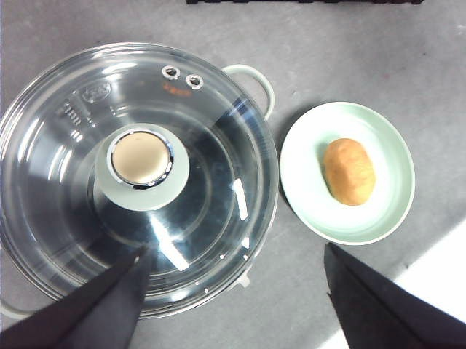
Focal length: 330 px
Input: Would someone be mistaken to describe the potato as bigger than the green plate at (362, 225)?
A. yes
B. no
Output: A.
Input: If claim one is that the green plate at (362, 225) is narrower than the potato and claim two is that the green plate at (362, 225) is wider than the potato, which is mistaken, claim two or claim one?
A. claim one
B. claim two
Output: A.
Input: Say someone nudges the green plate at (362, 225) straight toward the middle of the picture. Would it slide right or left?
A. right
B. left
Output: B.
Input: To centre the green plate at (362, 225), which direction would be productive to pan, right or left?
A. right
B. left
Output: A.
